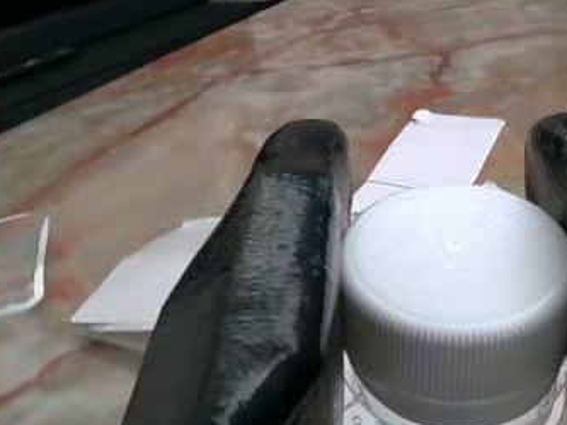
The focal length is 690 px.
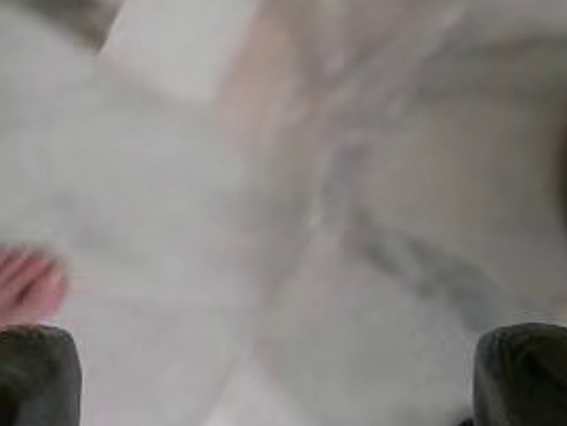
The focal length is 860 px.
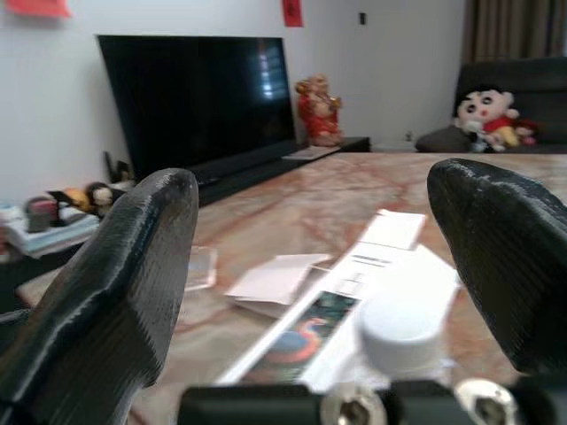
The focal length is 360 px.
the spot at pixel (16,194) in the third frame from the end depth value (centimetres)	54.2
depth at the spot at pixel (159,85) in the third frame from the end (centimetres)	72.6
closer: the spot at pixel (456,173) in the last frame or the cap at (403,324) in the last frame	spot at pixel (456,173) in the last frame
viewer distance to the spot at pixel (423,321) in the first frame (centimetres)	6.7
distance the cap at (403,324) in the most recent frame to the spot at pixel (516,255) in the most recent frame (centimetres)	6.6
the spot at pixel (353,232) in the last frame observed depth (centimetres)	52.2
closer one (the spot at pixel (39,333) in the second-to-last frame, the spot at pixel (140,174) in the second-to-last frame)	spot at pixel (39,333) in the second-to-last frame
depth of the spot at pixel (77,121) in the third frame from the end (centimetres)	66.7
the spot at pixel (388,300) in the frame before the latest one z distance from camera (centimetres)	66.5
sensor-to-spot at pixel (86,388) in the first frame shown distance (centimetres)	33.1
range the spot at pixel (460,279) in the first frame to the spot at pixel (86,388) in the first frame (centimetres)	29.2
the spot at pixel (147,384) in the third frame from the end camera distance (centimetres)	6.5
